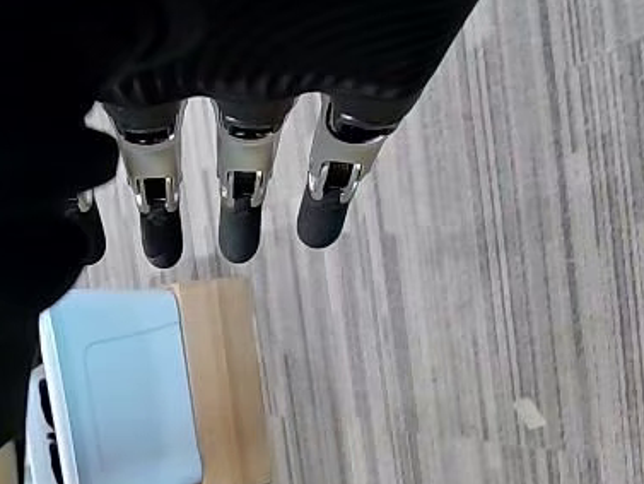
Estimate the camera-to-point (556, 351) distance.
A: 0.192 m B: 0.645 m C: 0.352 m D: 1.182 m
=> B
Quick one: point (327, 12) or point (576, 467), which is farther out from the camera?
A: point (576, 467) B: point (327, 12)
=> A
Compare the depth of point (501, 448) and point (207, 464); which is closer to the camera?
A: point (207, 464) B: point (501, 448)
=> B
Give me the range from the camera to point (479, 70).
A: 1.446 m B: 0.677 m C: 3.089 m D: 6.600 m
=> B
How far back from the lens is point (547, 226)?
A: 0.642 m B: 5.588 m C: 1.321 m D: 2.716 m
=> A
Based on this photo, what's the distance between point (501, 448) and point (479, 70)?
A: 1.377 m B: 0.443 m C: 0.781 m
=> B
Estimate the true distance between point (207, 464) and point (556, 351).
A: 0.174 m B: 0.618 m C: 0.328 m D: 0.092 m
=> B
